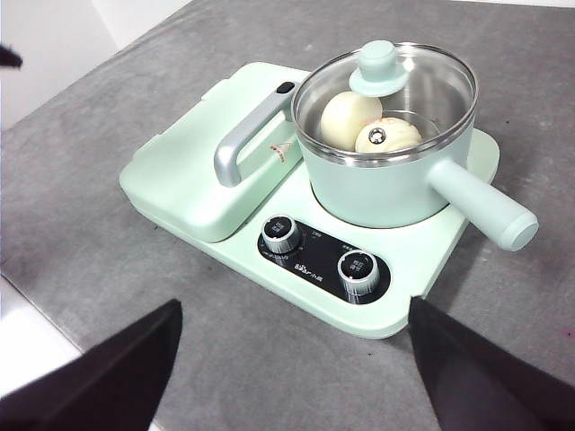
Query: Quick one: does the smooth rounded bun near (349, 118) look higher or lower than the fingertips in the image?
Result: higher
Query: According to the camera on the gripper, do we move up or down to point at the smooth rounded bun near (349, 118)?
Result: up
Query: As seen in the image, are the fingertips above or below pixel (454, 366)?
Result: above
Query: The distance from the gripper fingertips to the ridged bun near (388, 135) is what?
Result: 26.0 centimetres
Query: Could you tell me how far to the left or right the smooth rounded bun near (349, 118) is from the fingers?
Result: 5.1 centimetres right
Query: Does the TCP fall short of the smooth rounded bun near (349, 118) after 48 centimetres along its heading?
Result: no
